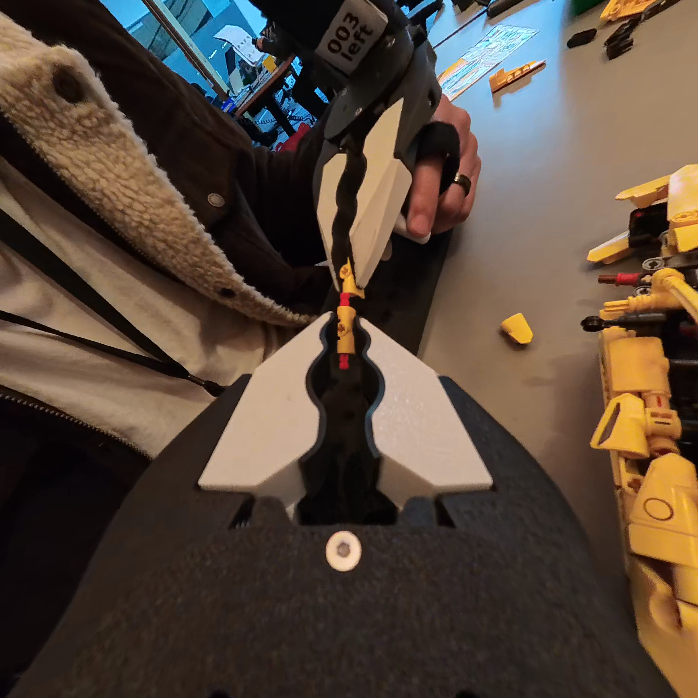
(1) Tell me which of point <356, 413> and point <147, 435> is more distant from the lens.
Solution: Point <147, 435>
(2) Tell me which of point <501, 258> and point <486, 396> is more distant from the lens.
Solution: Point <501, 258>
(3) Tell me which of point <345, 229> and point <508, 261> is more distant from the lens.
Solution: Point <508, 261>
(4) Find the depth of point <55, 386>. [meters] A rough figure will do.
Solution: About 0.19 m
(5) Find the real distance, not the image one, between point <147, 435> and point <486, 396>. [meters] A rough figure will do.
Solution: About 0.25 m
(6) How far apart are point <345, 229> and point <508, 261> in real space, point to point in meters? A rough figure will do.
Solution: About 0.13 m
